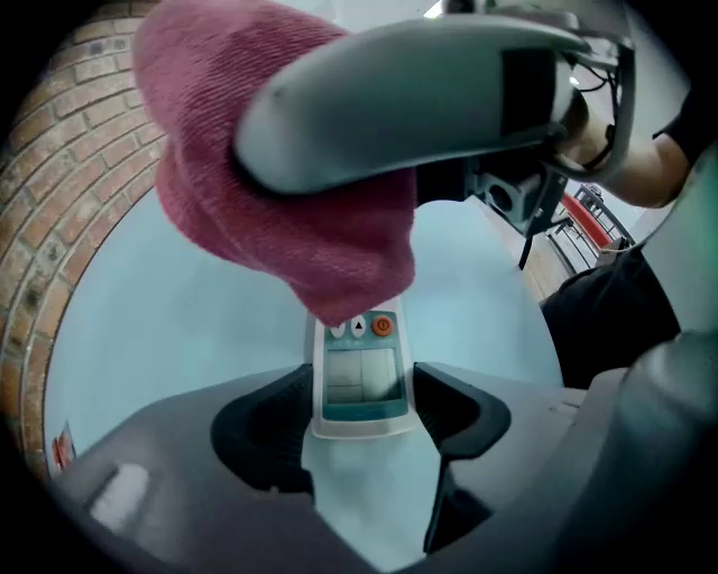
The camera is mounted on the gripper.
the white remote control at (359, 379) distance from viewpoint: 0.06 m
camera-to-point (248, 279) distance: 0.13 m
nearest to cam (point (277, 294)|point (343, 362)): point (343, 362)
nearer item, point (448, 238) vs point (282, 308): point (282, 308)
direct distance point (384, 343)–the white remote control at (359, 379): 0.02 m
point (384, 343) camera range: 0.07 m
